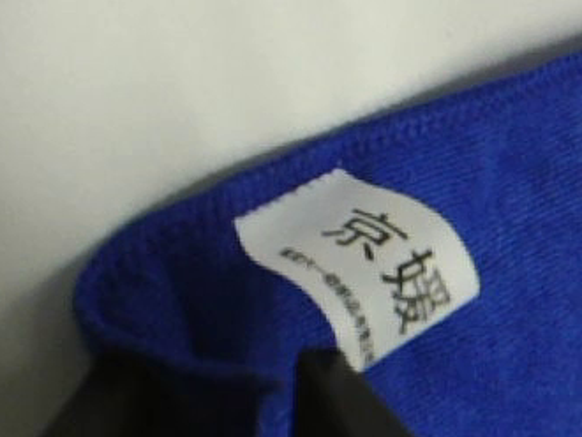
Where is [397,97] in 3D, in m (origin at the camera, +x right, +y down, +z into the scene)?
(0.018, -0.021, 0.152)

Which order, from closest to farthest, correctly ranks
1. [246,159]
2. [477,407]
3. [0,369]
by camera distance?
[0,369] → [246,159] → [477,407]

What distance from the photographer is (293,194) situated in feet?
0.446

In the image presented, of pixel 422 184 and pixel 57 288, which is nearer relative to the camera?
pixel 57 288

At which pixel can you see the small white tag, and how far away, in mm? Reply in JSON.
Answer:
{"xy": [367, 270], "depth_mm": 130}

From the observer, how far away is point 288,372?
12.7cm

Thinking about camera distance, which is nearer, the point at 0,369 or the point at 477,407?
the point at 0,369

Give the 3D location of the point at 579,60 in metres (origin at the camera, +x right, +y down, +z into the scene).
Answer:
(0.055, -0.030, 0.173)

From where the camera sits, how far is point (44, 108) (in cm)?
11.5

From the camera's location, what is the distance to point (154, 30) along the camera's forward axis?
12.3 centimetres

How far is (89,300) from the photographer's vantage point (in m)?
0.116

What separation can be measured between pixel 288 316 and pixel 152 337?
21 mm

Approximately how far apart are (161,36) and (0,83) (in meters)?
0.025

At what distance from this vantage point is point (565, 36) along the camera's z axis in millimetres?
177

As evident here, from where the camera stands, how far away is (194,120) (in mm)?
129

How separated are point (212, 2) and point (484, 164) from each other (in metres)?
0.060

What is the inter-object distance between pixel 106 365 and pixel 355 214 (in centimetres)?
4.6

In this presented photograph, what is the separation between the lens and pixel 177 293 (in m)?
0.122
